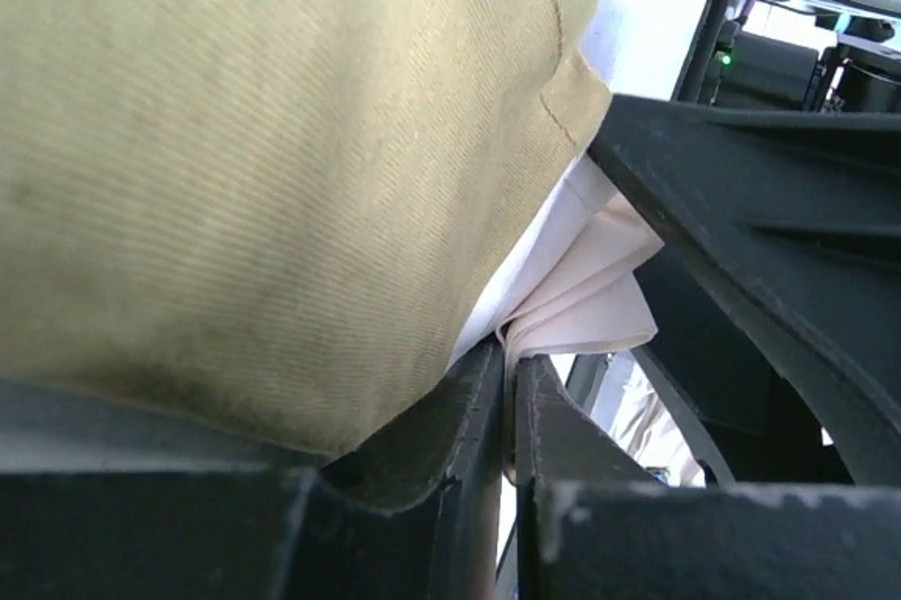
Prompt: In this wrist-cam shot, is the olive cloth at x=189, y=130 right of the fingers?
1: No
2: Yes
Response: 1: No

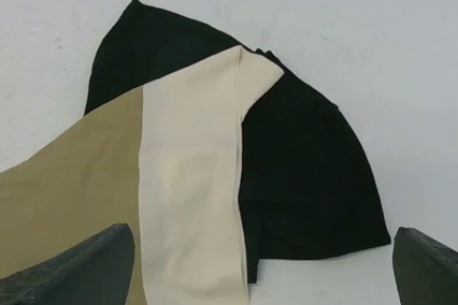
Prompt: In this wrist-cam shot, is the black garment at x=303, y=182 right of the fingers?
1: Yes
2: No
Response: 1: Yes

